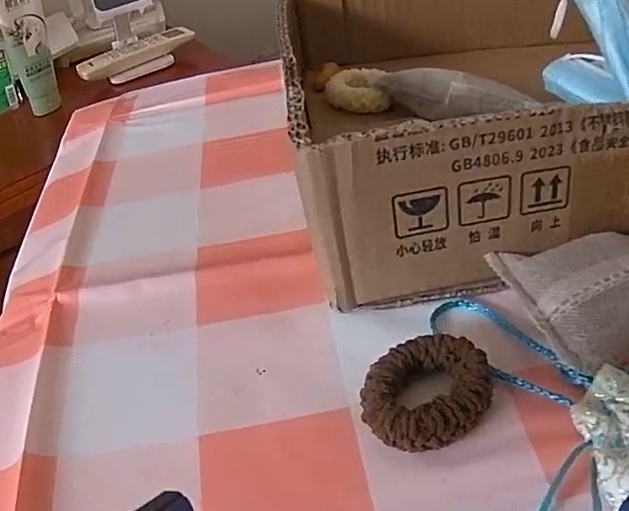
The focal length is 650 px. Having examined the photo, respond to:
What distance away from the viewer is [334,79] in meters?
0.386

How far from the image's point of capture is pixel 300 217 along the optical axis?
0.324 metres

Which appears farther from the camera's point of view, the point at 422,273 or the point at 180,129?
the point at 180,129

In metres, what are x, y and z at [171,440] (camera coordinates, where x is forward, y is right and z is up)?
(0.225, -0.053, -0.065)

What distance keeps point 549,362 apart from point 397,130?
10.1cm

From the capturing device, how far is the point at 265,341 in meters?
0.259

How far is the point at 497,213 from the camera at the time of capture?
0.782 feet

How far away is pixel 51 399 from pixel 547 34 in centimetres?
40.7

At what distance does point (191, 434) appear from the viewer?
226 mm

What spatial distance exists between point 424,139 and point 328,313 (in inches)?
3.38

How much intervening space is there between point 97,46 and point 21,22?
0.182 meters

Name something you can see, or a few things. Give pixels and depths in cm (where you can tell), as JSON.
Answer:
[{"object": "grey pouch", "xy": [456, 88], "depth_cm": 30.8}, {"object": "beige ring", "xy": [356, 88]}, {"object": "open cardboard box", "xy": [588, 176], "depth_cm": 23.3}, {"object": "grey sachet", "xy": [613, 298], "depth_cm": 21.5}, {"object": "blue face mask", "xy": [613, 35], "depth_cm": 29.1}, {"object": "brown scrunchie", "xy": [425, 392], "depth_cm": 21.9}]

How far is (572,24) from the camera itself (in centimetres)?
44.3

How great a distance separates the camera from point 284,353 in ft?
0.826

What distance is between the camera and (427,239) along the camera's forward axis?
243 mm

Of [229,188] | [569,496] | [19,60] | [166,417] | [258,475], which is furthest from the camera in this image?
[19,60]

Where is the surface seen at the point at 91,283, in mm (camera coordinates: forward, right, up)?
(298, -106, -11)

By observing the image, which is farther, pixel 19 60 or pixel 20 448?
pixel 19 60
